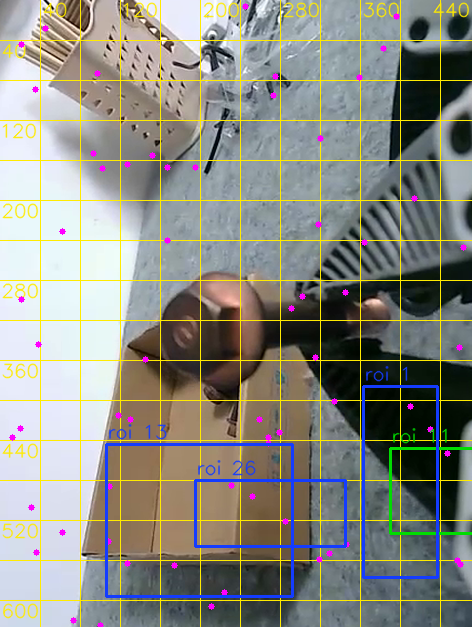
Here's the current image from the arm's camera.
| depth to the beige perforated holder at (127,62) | 528 mm |
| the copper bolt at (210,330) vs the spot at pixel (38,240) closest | the copper bolt at (210,330) |
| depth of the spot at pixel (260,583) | 265 mm |
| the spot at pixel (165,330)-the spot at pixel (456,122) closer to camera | the spot at pixel (456,122) |
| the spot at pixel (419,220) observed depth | 82 mm |
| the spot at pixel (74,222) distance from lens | 541 mm |
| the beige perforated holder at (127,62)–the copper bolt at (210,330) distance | 527 mm |
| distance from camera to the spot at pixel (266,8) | 525 mm |
